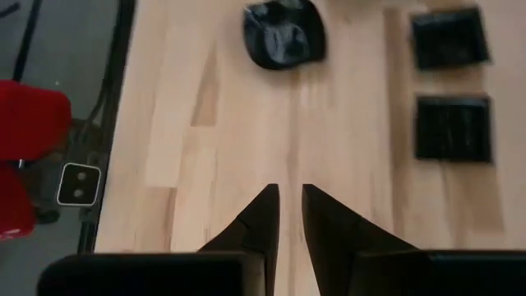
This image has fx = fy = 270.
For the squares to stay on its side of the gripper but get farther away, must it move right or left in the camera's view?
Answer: right
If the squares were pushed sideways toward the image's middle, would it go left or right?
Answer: left
